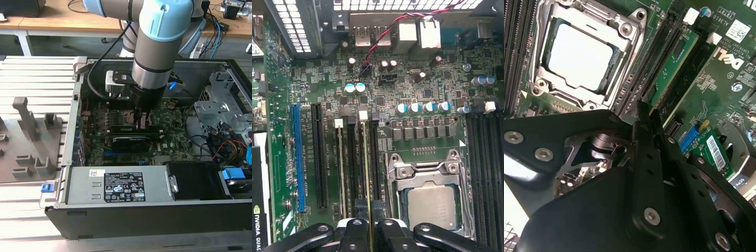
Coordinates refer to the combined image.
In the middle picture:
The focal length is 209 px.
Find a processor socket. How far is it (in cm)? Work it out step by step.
Pixel: (431, 204)
Endpoints: (408, 206), (455, 205)
Size in pixels = √((455 - 408)² + (206 - 205)²) = 47 px
Actual size ≈ 4.4 cm
Depth = focal length · actual size / size in pixels = 209 · 4.4 / 47 = 19.6 cm
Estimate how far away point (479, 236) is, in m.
0.192
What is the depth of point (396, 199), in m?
0.185
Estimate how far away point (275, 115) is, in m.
0.124
